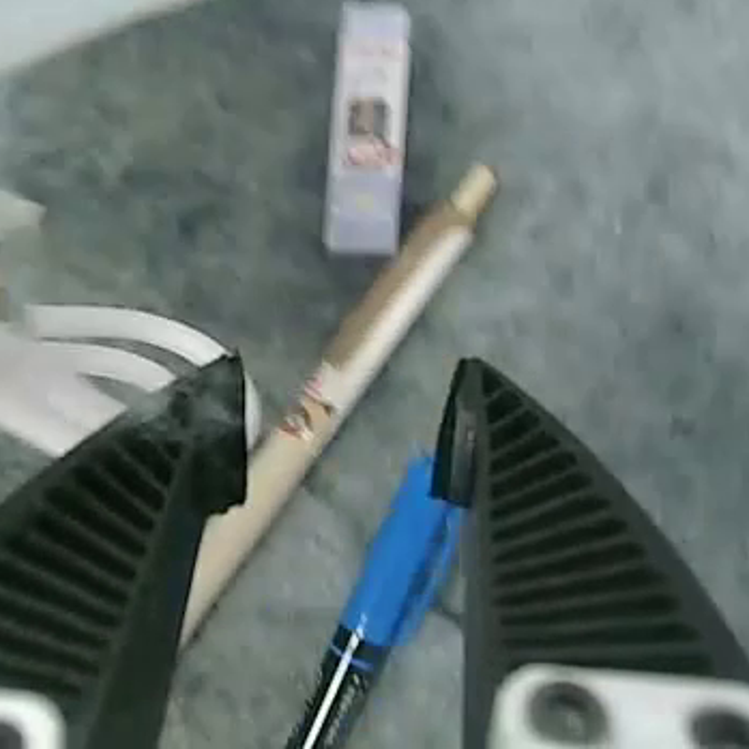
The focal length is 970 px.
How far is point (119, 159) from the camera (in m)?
0.270
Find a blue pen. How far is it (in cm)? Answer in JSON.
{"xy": [413, 550], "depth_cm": 21.6}
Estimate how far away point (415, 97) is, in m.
0.271
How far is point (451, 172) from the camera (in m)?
0.262
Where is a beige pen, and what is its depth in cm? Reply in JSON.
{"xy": [374, 329], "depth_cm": 23.4}
